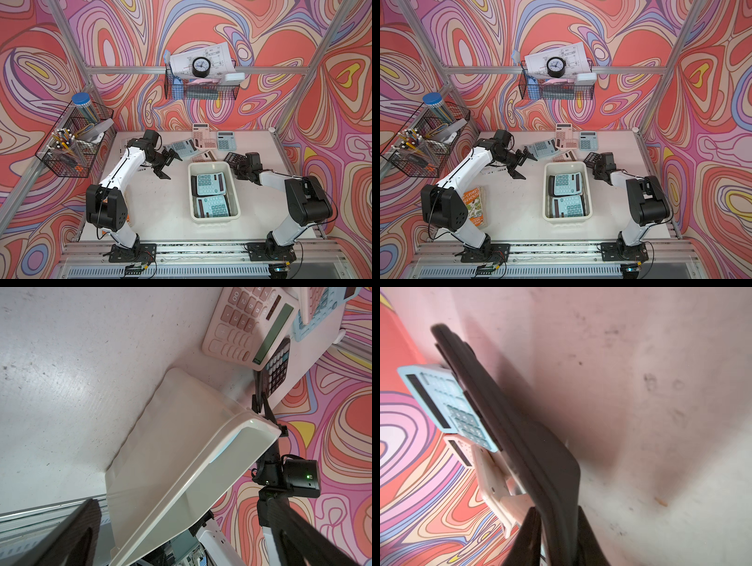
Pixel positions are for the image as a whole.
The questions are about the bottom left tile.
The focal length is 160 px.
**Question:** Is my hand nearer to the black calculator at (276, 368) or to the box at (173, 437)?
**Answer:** The box

